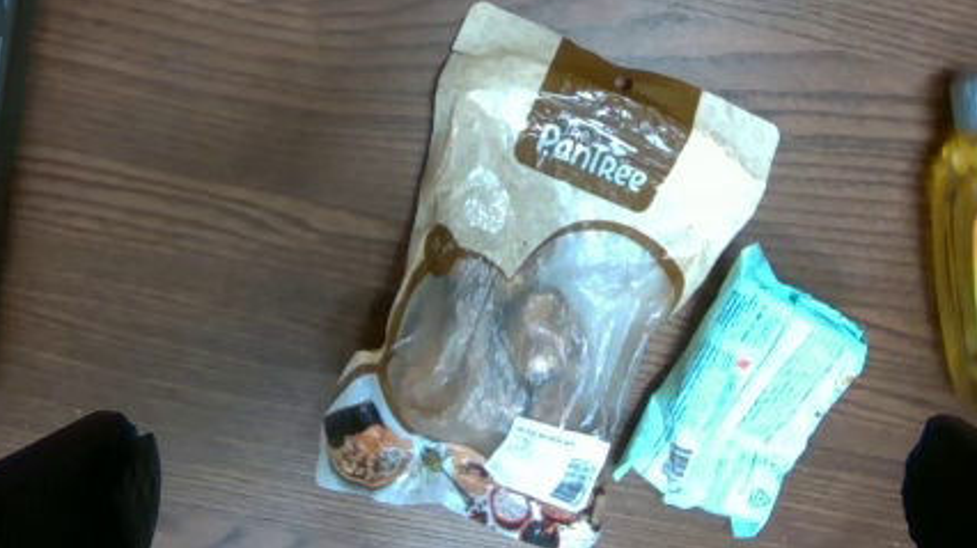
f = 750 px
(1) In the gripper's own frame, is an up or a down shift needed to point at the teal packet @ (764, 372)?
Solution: down
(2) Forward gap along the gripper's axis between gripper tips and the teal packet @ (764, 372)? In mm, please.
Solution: 198 millimeters
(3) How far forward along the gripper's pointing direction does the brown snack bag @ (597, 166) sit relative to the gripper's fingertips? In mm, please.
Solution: 238 millimeters
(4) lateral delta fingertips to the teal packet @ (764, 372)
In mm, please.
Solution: right by 118 millimeters
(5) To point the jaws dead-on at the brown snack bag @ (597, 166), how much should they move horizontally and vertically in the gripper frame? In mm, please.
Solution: right by 41 millimeters, down by 64 millimeters
